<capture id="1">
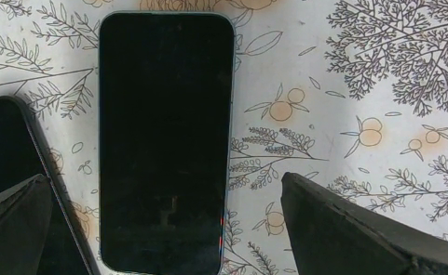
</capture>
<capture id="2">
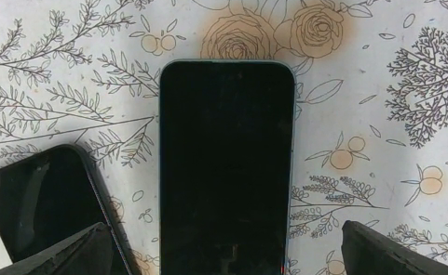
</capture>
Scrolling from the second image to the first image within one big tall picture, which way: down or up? down
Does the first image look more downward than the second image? yes
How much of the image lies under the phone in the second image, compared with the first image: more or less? less
